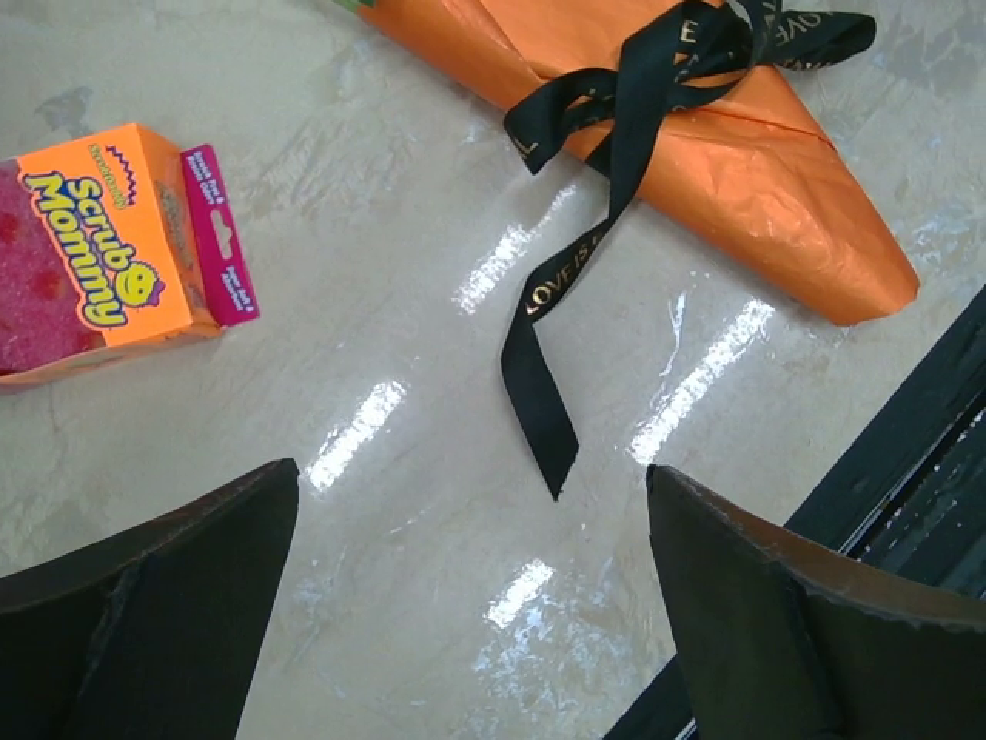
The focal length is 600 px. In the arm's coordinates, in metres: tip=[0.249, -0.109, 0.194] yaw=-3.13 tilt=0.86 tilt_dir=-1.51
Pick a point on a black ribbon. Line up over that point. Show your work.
Black ribbon: pixel (700, 39)
Where the gripper would land: (504, 424)
Gap right in the image ≈ 0.094 m
Gap up in the image ≈ 0.183 m
Image right, in the arm's axes = (cos(yaw), sin(yaw)) = (cos(-3.13), sin(-3.13)) = (-1.000, -0.012)
Image up, in the arm's axes = (-sin(yaw), cos(yaw)) = (0.012, -1.000)
Move = gap right × image right + gap up × image up = 0.094 × (-1.000, -0.012) + 0.183 × (0.012, -1.000) = (-0.092, -0.184) m
New position = tip + move = (0.249, -0.109) + (-0.092, -0.184) = (0.157, -0.293) m
Distance to move = √((-0.092)² + (-0.184)²) = 0.206 m
Lined up before the move (within 0.02 m)? 0.206 ≥ 0.02, so no
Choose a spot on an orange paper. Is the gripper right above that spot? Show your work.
Orange paper: pixel (744, 170)
Where the gripper would land: (504, 424)
Gap right in the image ≈ 0.117 m
Gap up in the image ≈ 0.125 m
Image right, in the arm's axes = (cos(yaw), sin(yaw)) = (cos(-3.13), sin(-3.13)) = (-1.000, -0.012)
Image up, in the arm's axes = (-sin(yaw), cos(yaw)) = (0.012, -1.000)
Move = gap right × image right + gap up × image up = 0.117 × (-1.000, -0.012) + 0.125 × (0.012, -1.000) = (-0.116, -0.126) m
New position = tip + move = (0.249, -0.109) + (-0.116, -0.126) = (0.133, -0.235) m
Distance to move = √((-0.116)² + (-0.126)²) = 0.171 m
Lined up (within 0.02 m)? 0.171 ≥ 0.02, so no
